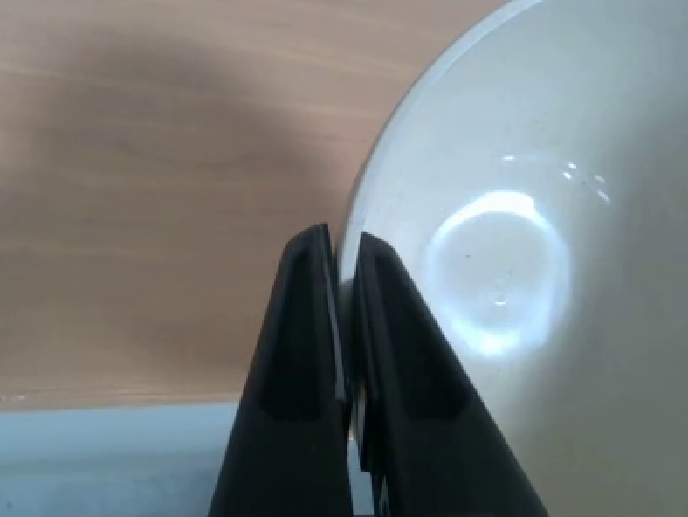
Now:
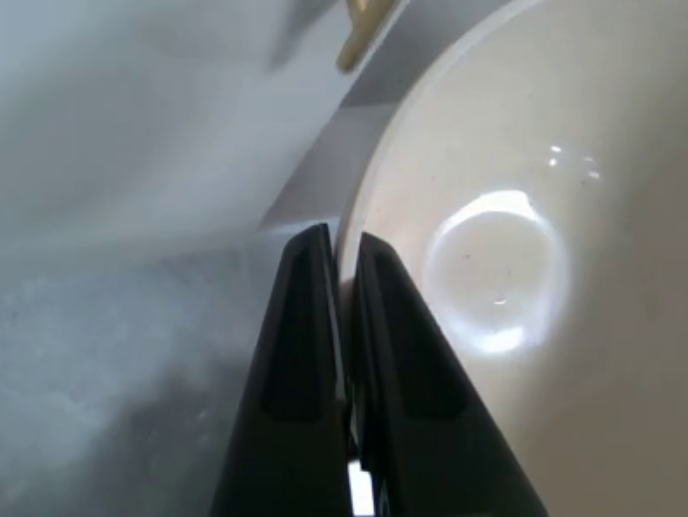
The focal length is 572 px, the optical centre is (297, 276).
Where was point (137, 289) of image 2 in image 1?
[114, 495]
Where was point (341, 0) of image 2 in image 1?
hidden
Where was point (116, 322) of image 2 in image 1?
out of view
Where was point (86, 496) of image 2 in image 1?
out of view
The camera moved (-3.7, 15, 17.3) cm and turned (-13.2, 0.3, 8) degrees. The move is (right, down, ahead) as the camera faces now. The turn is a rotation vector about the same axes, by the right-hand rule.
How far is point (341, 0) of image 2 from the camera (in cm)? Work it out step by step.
Match in image 1: hidden, so can't triangulate
Estimated depth ≈ 28.1 cm
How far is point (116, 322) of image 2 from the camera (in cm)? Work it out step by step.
Match in image 1: out of view, so can't triangulate
Estimated depth ≈ 74.7 cm
